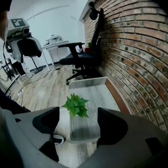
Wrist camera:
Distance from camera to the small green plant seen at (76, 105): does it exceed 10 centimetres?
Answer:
yes
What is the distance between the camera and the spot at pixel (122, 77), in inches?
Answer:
It's roughly 18.7 inches from the lens.
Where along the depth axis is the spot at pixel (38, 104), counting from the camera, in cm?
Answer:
It's about 58.8 centimetres away.
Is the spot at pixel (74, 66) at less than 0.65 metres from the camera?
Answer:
no
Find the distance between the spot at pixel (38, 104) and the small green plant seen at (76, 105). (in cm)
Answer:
84.6 centimetres
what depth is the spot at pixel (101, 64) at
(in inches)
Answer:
Roughly 33.0 inches from the viewpoint.
